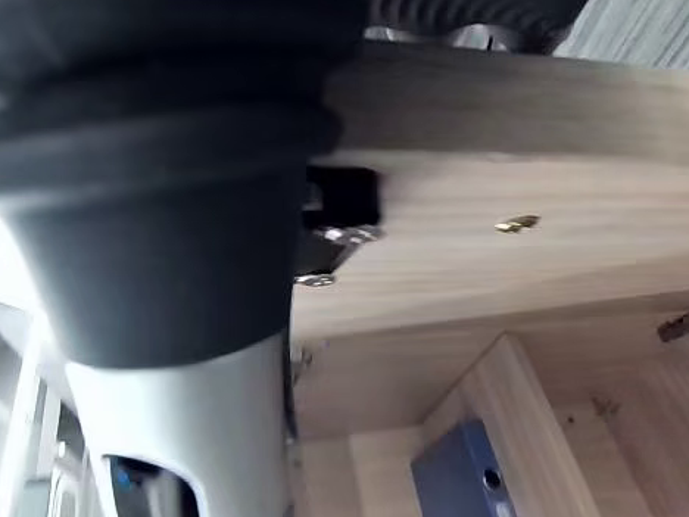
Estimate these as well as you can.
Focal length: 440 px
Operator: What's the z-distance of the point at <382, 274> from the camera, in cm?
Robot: around 17.1 cm
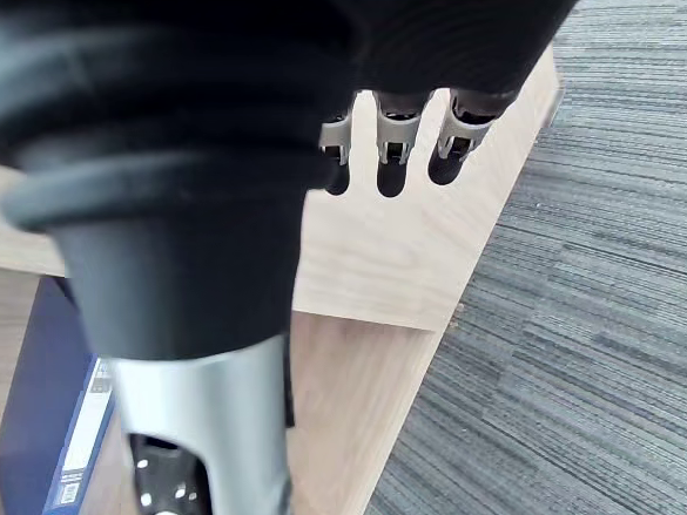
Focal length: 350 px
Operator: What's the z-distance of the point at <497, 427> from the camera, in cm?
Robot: around 55.3 cm
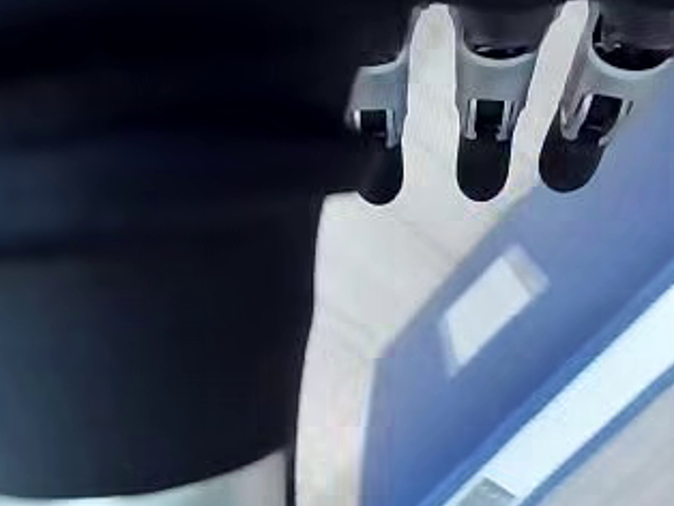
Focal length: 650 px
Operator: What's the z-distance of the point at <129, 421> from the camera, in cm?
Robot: around 5.5 cm
